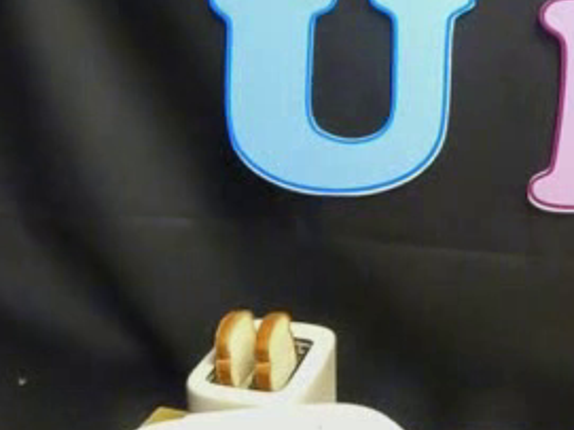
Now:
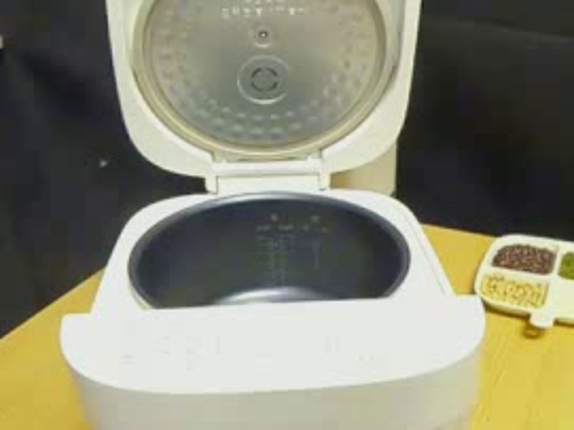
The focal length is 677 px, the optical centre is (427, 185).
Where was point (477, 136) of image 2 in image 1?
[413, 350]
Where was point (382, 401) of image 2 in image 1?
out of view
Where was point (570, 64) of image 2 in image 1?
[494, 275]
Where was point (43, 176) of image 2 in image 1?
out of view
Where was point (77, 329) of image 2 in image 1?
out of view
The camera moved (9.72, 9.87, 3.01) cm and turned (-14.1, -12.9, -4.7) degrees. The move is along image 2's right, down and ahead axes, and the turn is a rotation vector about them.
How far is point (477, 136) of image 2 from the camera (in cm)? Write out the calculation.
Match in image 1: (413, 350)
Lens distortion: too large to triangulate
Depth ≈ 81.9 cm
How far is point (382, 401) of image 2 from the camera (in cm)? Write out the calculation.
Match in image 1: out of view, so can't triangulate
Depth ≈ 31.5 cm
